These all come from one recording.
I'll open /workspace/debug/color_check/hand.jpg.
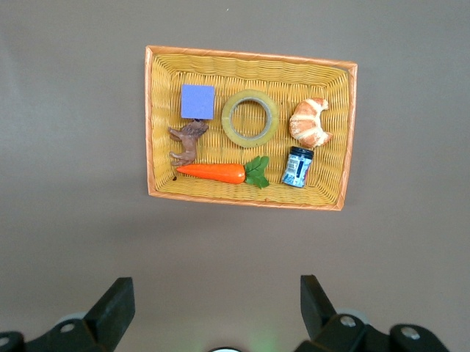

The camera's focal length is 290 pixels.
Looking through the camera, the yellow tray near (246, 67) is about 543 millimetres away.
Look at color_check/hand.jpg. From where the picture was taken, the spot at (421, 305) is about 665 millimetres away.
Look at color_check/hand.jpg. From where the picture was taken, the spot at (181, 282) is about 648 millimetres away.
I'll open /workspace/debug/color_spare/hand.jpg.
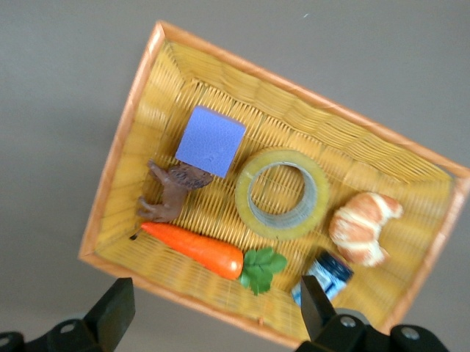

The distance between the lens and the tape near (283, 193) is 383 millimetres.
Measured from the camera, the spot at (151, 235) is 387 millimetres away.
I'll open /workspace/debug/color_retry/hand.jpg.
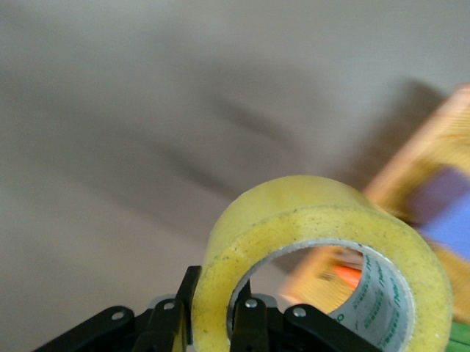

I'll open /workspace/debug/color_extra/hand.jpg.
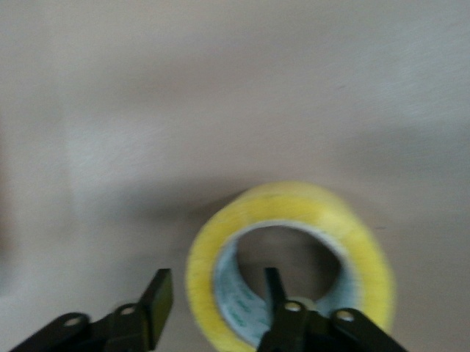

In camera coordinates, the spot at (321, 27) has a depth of 174 millimetres.
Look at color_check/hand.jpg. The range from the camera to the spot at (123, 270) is 643 millimetres.
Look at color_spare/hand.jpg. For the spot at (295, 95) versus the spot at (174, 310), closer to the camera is the spot at (295, 95).
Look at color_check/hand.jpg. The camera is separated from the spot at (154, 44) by 568 millimetres.
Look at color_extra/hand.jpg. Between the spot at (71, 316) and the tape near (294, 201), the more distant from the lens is the tape near (294, 201).
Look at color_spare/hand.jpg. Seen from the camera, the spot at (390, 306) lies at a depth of 356 millimetres.
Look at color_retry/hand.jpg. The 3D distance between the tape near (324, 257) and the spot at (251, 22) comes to 272 millimetres.
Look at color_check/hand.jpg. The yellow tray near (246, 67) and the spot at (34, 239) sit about 592 millimetres from each other.
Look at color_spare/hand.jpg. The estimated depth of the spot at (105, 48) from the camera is 348 millimetres.
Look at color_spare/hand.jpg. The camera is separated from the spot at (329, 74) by 358 millimetres.
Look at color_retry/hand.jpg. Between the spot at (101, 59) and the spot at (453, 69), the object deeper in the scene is the spot at (101, 59).
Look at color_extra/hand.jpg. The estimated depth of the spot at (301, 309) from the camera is 113 millimetres.
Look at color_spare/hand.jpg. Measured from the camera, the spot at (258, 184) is 380 millimetres away.
